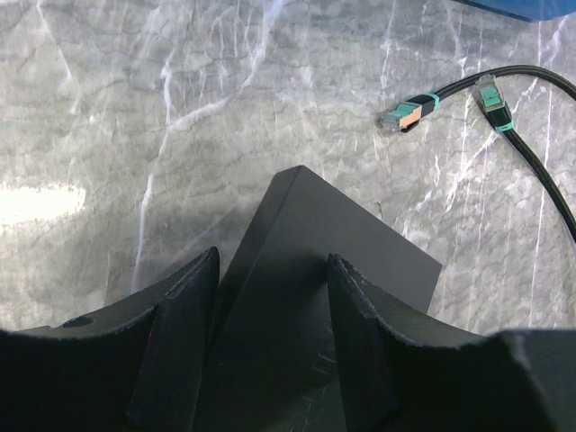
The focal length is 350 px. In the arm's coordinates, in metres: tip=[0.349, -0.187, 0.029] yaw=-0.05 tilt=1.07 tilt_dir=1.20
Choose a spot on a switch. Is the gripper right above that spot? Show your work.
Switch: at (316, 270)
Spot straight below the gripper: (272, 260)
Error right in the picture ≈ 0.017 m
Error up in the picture ≈ -0.004 m
Picture right, in the arm's axes = (cos(yaw), sin(yaw)) = (cos(-0.05), sin(-0.05)) = (0.999, -0.050)
Picture up, in the arm's axes = (-sin(yaw), cos(yaw)) = (0.050, 0.999)
Move = error right * picture right + error up * picture up = 0.017 * (0.999, -0.050) + (-0.004) * (0.050, 0.999) = (0.017, -0.005) m
New position = tip + move = (0.349, -0.187) + (0.017, -0.005) = (0.366, -0.192) m
Distance to move = sqrt(0.017^2 + (-0.005)^2) = 0.018 m
Lined up (within 0.02 m)? 0.018 < 0.02, so yes
